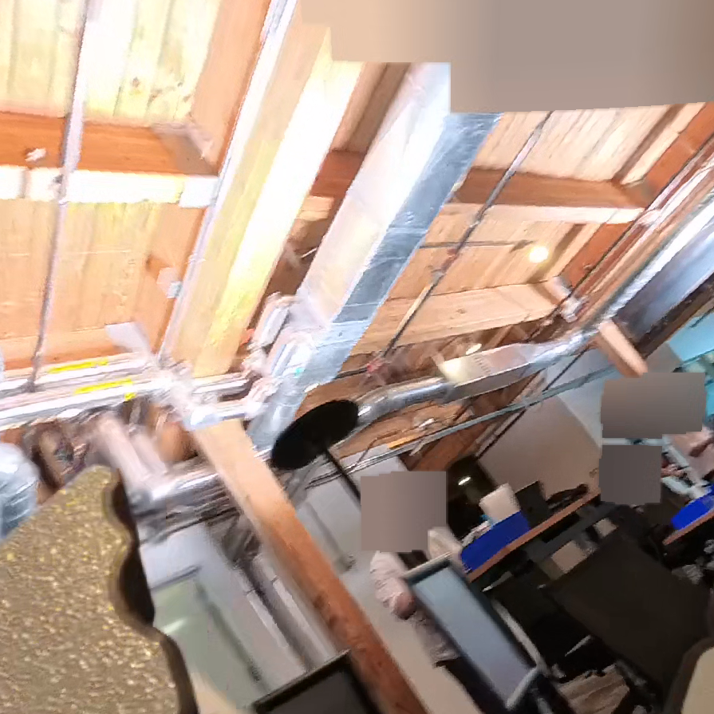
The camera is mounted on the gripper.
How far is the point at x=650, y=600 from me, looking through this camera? approx. 1.467 m
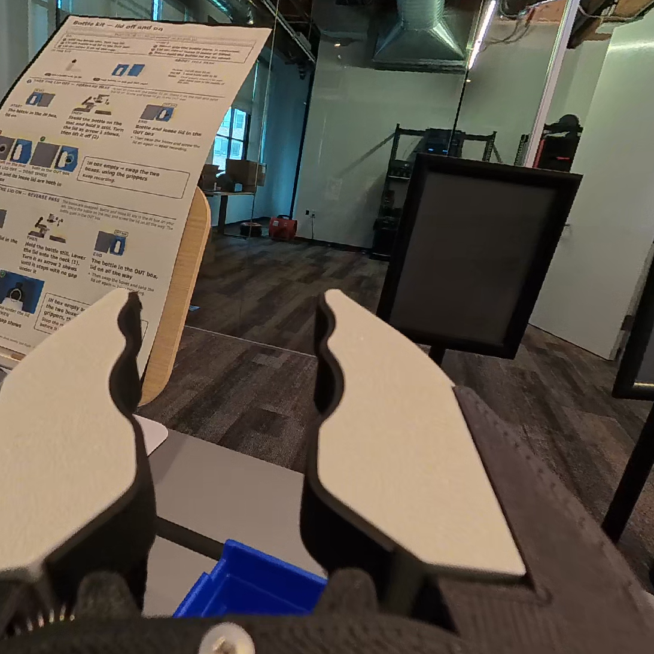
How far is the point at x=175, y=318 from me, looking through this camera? approx. 0.439 m
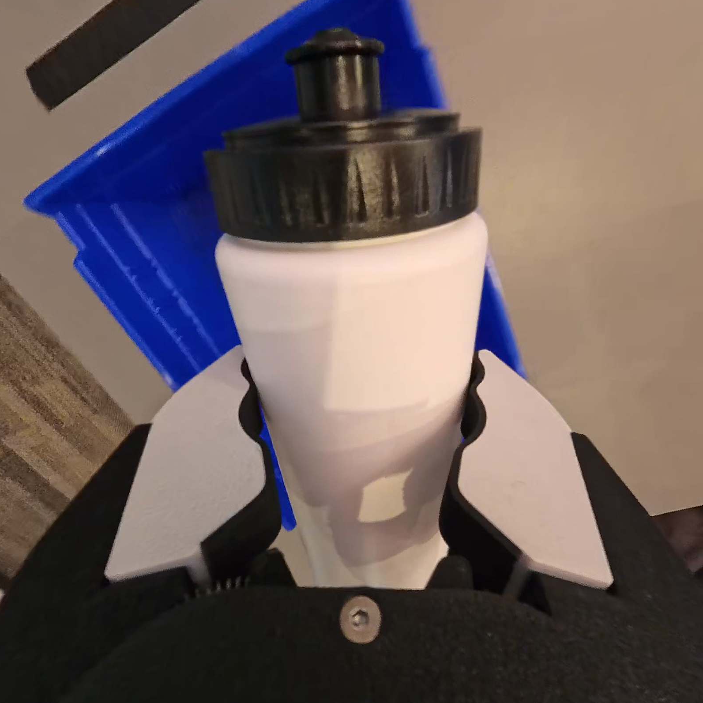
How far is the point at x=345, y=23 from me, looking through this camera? approx. 0.167 m
